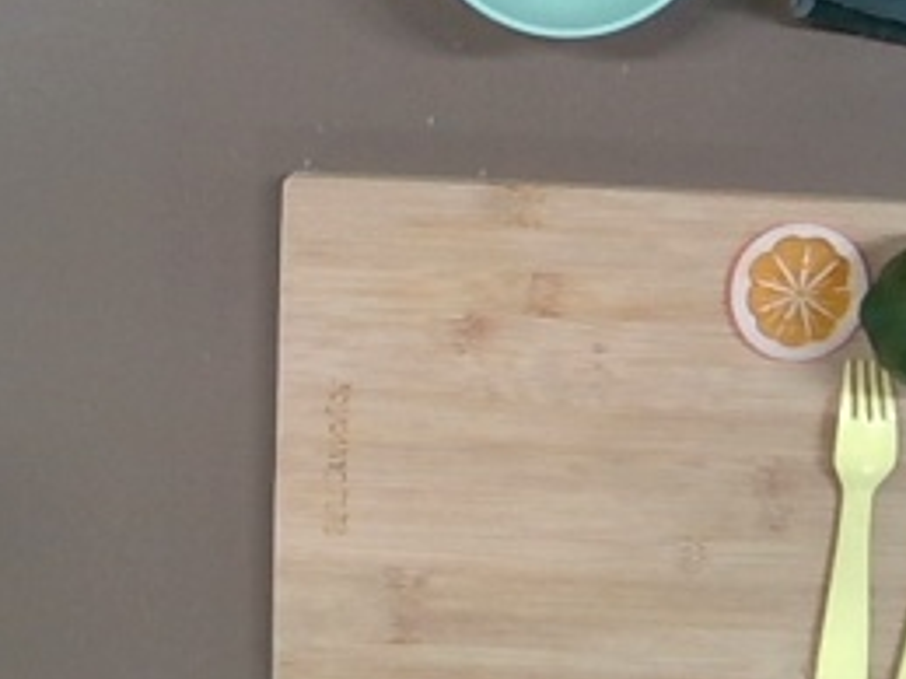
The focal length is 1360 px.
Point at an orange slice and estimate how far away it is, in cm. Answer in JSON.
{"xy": [795, 281], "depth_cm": 55.6}
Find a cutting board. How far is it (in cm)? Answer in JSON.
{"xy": [554, 495], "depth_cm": 57.8}
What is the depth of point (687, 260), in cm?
55.9
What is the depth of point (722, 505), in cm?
57.8
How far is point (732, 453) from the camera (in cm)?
57.3
